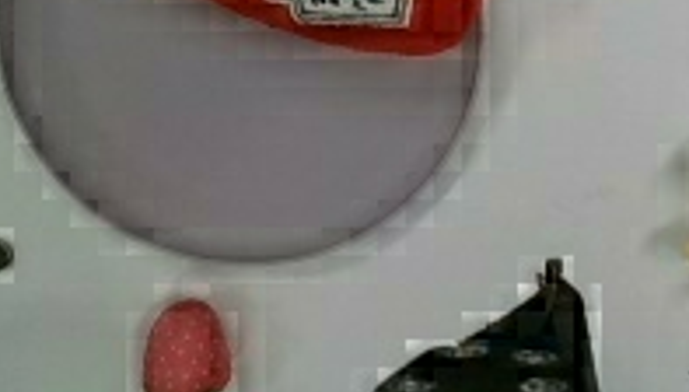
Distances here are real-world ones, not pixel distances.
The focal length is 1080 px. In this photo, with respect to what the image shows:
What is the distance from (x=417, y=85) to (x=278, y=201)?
0.097m

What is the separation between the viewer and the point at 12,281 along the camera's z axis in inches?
24.02

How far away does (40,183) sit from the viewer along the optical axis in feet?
1.993

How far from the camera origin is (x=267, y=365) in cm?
59.4

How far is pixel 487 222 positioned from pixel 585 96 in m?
0.086

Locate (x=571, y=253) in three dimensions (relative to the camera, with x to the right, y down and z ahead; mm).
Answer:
(121, 32, 573)

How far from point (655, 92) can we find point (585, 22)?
0.054 meters

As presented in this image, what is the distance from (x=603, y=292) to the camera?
572 mm

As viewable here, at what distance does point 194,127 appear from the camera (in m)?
0.597

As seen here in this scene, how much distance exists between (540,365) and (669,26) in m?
0.472

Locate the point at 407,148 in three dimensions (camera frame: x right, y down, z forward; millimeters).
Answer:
(33, -25, 581)

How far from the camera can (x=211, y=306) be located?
0.596 meters

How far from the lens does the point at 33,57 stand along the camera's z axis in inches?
23.57

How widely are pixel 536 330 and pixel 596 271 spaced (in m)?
0.448

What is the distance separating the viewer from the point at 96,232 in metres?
0.605

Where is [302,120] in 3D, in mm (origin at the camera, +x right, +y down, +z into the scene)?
(-22, -41, 590)

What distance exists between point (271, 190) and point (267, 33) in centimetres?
8.5

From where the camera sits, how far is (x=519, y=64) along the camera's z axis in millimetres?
572
